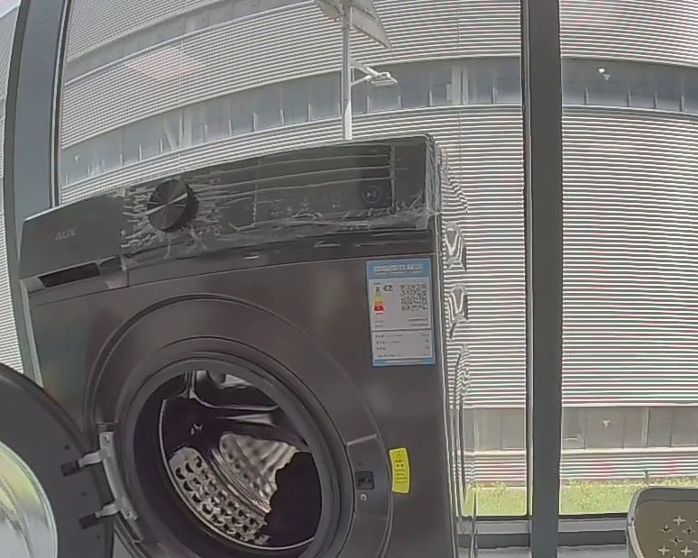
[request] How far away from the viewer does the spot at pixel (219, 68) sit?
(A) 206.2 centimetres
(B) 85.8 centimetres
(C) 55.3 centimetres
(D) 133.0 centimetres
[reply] (D)
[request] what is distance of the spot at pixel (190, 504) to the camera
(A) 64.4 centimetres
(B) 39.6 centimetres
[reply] (A)
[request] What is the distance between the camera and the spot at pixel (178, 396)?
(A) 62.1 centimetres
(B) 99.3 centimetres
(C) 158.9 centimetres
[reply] (A)
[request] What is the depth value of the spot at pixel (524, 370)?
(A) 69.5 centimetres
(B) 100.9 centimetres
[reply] (B)
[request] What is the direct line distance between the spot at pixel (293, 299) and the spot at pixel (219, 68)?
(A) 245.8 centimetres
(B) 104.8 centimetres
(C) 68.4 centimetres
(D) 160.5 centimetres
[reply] (B)
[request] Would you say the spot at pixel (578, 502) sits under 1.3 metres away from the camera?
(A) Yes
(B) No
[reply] (A)
